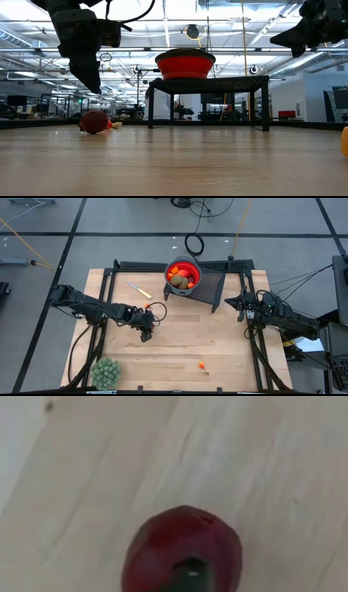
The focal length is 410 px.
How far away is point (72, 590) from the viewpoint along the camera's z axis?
0.181 m

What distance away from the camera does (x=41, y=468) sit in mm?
186

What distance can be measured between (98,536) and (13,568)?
35mm

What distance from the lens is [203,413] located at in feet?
0.606

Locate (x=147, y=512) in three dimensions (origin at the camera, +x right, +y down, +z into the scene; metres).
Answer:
(-0.010, 0.008, 0.182)

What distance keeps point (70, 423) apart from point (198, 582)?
11.9cm

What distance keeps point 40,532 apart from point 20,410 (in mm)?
52

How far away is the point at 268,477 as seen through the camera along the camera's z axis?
18.0 centimetres

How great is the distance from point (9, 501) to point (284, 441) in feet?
0.387

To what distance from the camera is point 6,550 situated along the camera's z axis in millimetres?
184

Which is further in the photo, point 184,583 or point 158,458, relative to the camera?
point 158,458

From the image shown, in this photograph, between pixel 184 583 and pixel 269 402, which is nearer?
pixel 184 583

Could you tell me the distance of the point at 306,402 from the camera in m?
0.183

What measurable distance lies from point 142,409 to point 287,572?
0.095 meters

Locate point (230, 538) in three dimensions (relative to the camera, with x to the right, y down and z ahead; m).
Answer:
(0.021, 0.017, 0.153)

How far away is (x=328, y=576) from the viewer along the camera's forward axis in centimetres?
17.5

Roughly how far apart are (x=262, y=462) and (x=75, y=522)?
83 millimetres

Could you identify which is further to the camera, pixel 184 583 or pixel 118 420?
pixel 118 420

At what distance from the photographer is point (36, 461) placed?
0.612ft

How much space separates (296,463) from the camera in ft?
0.591

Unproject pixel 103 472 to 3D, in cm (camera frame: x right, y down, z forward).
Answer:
(-2.8, -0.9, 18.5)
